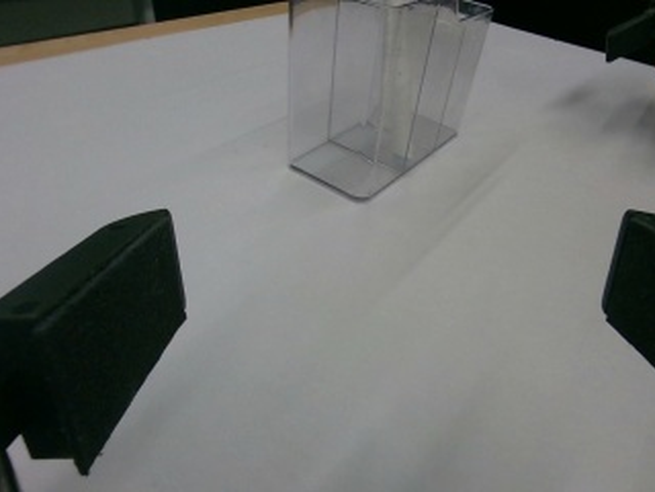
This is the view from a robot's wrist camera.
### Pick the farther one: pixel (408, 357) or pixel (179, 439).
pixel (408, 357)

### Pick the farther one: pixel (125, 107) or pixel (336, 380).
pixel (125, 107)

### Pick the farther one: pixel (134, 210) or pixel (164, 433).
pixel (134, 210)

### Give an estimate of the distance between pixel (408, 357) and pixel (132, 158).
20.4cm

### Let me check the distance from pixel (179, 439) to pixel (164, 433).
0.6cm

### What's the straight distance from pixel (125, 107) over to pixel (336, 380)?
26.0cm

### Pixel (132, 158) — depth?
27.6cm

